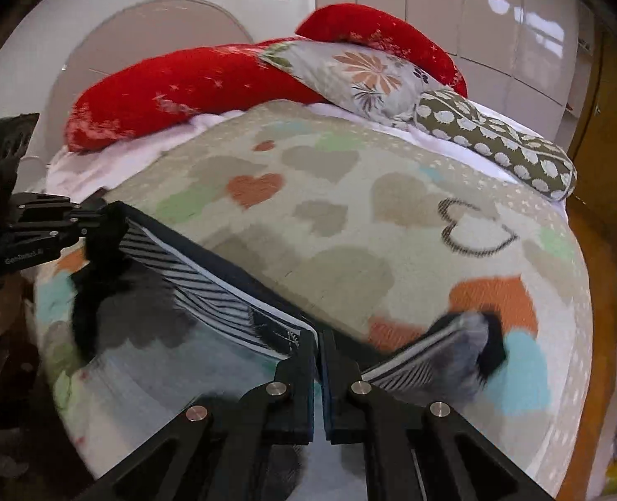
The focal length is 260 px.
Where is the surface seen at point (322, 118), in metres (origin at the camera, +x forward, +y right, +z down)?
(0.552, 0.033, -0.317)

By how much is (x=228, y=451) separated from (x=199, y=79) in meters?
0.79

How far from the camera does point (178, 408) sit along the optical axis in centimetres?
16.4

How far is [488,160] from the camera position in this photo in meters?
0.43

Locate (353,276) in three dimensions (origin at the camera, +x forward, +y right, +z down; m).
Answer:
(0.254, 0.046, 0.026)

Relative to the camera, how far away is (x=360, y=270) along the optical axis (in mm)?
258

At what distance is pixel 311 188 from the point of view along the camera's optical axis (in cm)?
35.6

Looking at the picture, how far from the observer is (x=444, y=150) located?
0.46m

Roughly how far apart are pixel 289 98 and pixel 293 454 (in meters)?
0.75

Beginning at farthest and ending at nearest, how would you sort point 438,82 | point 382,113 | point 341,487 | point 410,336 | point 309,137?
point 438,82, point 382,113, point 309,137, point 410,336, point 341,487

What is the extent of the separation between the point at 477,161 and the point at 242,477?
0.59 metres

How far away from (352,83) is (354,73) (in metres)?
0.04

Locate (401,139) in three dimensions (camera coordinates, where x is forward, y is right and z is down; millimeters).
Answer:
(476, 194, -235)

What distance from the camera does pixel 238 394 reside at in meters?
0.17

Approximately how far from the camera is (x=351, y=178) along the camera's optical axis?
36.9 centimetres

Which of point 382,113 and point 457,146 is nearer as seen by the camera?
point 457,146

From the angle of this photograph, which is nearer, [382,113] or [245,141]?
[245,141]

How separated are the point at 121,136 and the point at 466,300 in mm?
983

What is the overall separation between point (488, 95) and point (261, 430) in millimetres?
2115

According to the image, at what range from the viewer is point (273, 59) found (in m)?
0.56

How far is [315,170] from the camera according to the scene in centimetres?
38.5

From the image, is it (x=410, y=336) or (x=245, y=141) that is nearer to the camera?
(x=410, y=336)

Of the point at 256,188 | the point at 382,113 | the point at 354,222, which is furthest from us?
the point at 382,113
